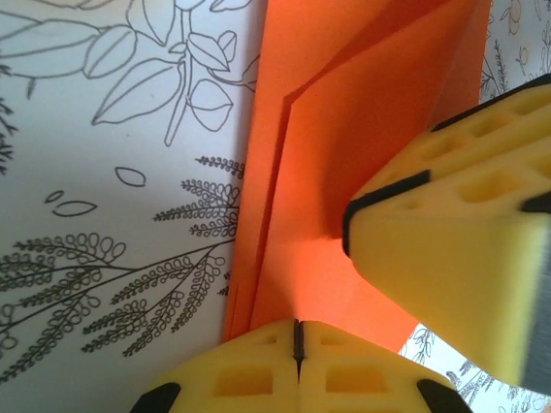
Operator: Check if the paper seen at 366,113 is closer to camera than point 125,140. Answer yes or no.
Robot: no
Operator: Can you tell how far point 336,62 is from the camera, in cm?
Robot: about 8.6cm
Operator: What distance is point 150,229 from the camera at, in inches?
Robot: about 2.8in
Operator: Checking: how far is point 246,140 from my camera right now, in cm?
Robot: about 8.0cm
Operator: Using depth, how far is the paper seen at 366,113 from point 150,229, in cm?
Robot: about 5.8cm
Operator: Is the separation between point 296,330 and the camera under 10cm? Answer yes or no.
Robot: yes
